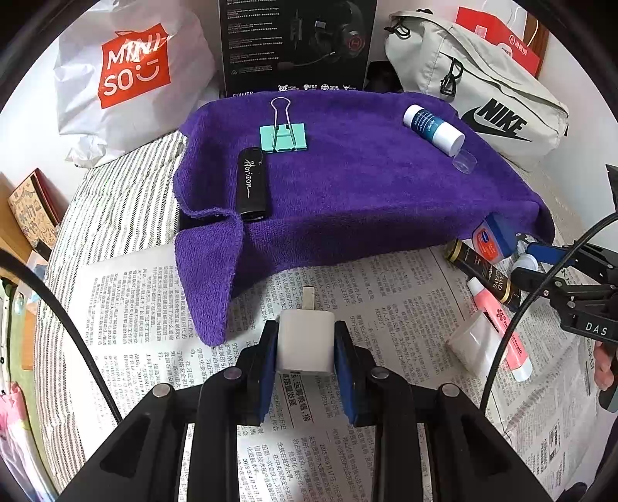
**Question:** Hey, which is nearer the camera, the point at (323,151) or the point at (258,393)?
**Answer:** the point at (258,393)

**Question:** Hey, which is nearer the camera, the point at (323,86) or the point at (447,323)?
**Answer:** the point at (447,323)

**Question:** Hey, which is nearer the camera, the point at (438,99) or the point at (157,235)?
**Answer:** the point at (157,235)

